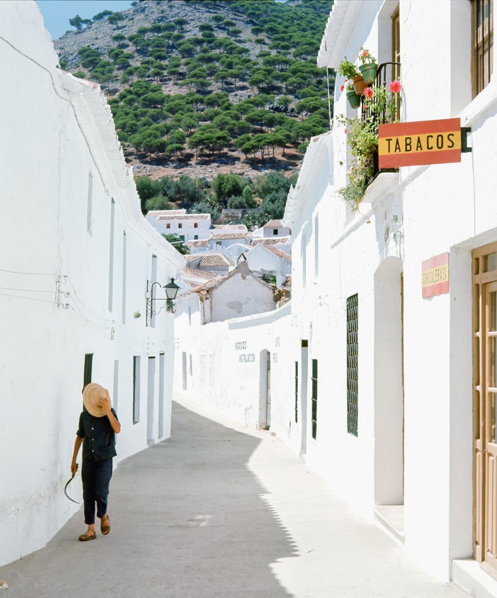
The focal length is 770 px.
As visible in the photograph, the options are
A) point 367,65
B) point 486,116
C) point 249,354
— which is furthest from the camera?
point 249,354

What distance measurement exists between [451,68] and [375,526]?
4.77m

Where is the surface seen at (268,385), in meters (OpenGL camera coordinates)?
(0.62, -2.62, -23.22)

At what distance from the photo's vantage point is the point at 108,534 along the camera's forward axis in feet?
25.7

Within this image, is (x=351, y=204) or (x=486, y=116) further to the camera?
(x=351, y=204)

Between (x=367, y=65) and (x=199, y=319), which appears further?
(x=199, y=319)

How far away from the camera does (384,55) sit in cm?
857

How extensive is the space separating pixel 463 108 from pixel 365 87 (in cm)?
291

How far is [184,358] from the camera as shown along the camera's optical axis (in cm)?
3925

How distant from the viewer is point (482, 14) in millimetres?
5754

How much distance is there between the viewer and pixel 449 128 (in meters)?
5.34

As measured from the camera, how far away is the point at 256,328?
23.8 meters

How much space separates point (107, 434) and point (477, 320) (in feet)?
12.5

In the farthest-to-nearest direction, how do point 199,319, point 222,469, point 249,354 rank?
point 199,319, point 249,354, point 222,469

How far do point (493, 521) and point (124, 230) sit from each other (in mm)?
11250

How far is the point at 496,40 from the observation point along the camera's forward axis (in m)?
5.31

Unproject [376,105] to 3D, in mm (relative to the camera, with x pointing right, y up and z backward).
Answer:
(1290, 1943, -7727)

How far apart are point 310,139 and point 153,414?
374 inches

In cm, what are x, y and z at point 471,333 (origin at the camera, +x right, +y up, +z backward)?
(167, -26, -578)

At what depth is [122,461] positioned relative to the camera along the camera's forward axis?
14859mm

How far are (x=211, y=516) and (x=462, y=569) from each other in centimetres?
393

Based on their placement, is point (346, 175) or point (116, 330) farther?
point (116, 330)

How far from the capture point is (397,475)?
8414 millimetres
